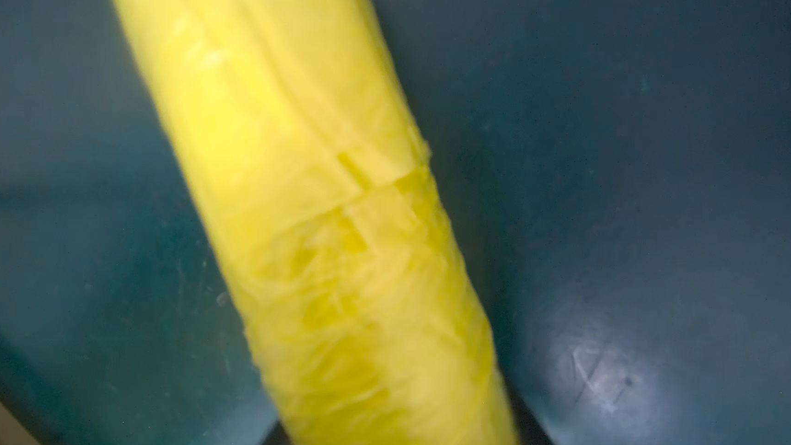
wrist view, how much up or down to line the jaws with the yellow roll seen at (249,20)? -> 9.1 cm up.
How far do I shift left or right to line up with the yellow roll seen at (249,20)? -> 2.6 cm left.
